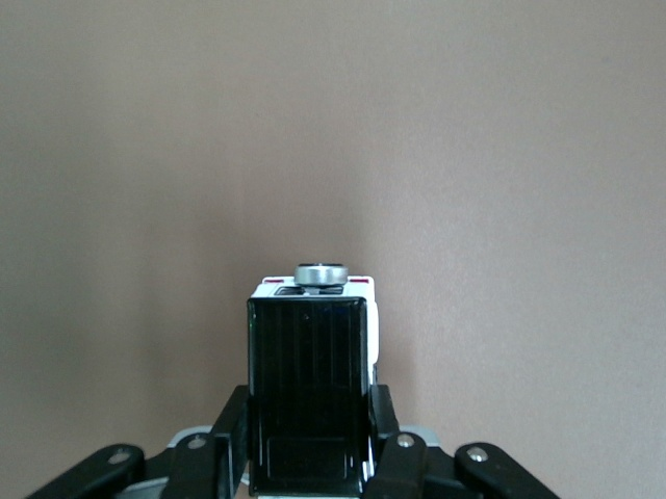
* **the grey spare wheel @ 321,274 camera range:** 144 mm
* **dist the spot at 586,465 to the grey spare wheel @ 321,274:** 155 mm
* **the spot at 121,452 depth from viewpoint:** 109 mm
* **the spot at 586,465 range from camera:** 183 mm
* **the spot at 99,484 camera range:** 97 mm
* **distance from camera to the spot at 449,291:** 186 mm
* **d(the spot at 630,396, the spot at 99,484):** 209 mm
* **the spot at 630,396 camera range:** 181 mm
